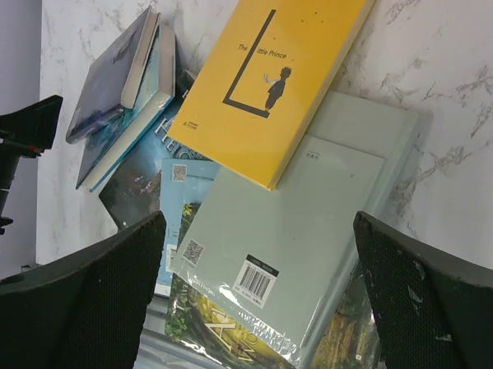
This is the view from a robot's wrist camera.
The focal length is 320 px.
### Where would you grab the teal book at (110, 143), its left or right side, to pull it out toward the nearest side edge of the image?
left

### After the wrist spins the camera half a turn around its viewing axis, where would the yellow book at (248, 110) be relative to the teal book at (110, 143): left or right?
left

